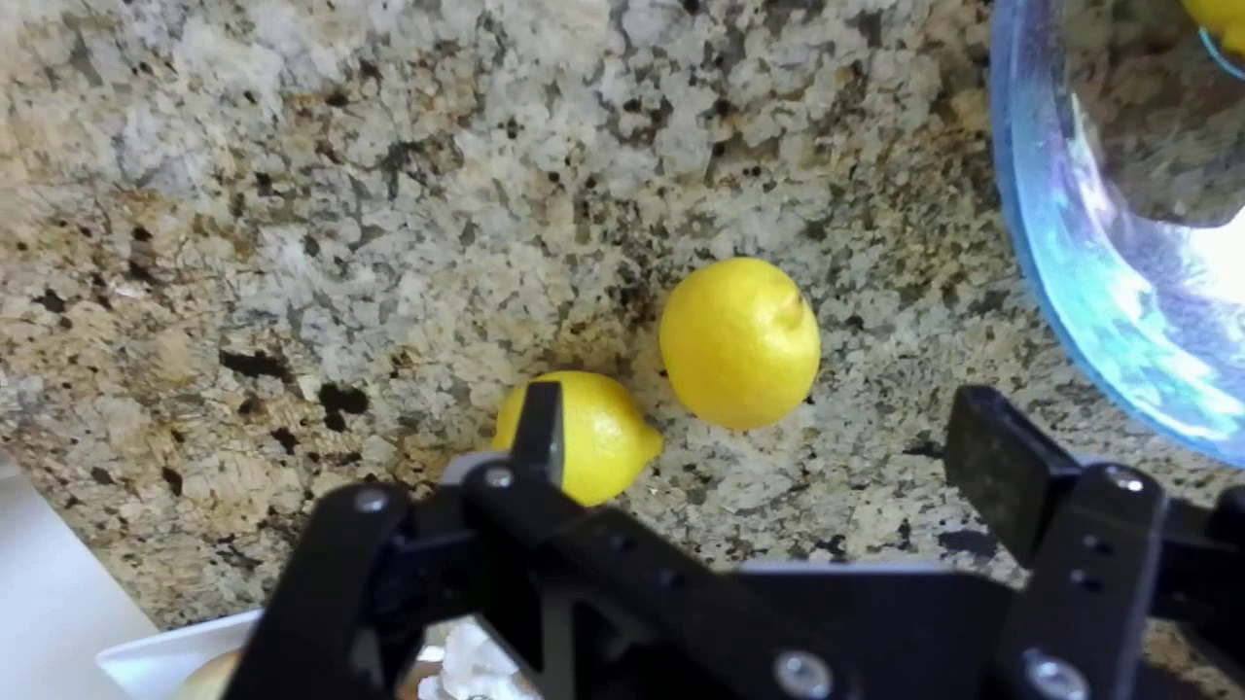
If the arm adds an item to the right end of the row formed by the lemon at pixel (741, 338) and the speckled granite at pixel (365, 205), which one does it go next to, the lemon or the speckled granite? The lemon.
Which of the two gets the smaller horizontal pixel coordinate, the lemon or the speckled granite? The speckled granite.
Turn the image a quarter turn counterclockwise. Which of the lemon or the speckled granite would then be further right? The lemon.
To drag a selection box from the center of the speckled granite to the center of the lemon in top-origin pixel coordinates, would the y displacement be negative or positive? Positive.
